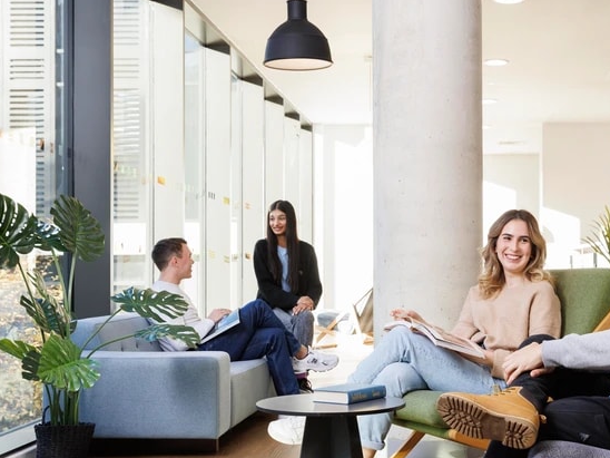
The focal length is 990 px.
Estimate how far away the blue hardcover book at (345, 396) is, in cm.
321.7
